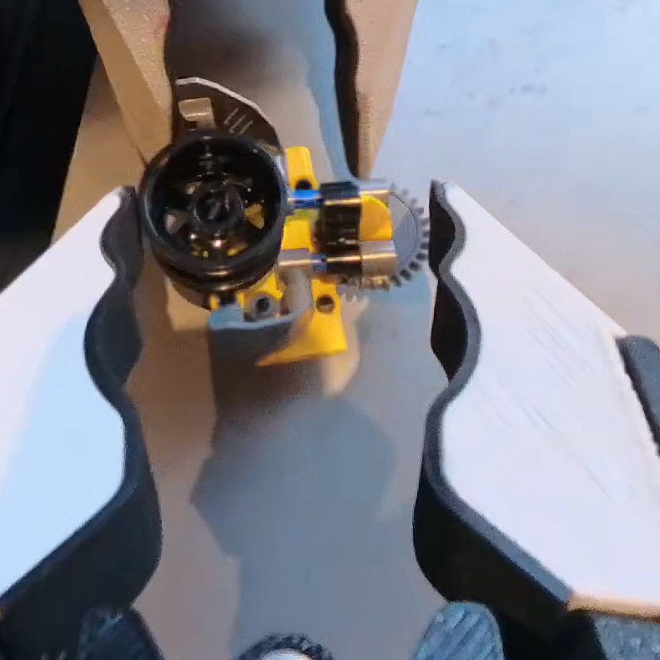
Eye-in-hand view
1. What margin of depth does the spot at pixel (x=470, y=186) have over the spot at pixel (x=237, y=604)? Round it.
1 in.
2. I need to know if the spot at pixel (x=512, y=194) is closer than 4 in to the camera. Yes or no?
No.
3. Depth to the spot at pixel (x=650, y=122), please. Round it.
8 in.
4. the camera and the spot at pixel (x=235, y=117) less than 10 in apart? Yes or no?
Yes.
